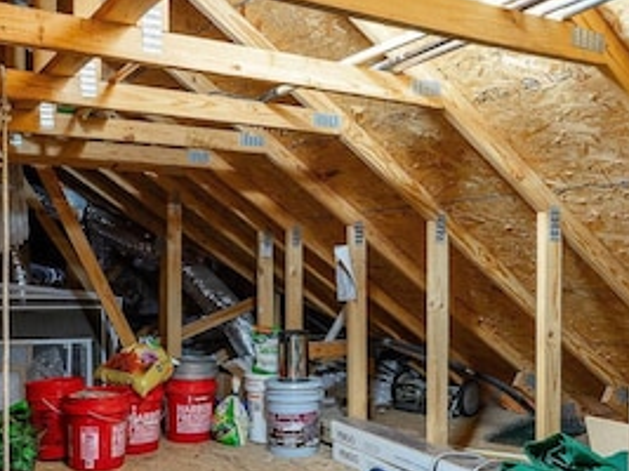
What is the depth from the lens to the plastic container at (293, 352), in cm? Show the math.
Edge pixels: (293, 329), (293, 381)
True span parallel to the image plane ≈ 35.5 cm
Span in pixels = 381 − 329 = 52 px
Focal length ≈ 730 px
Depth = focal length × true span / span in pixels = 730 × 35.5 / 52 = 498.4 cm
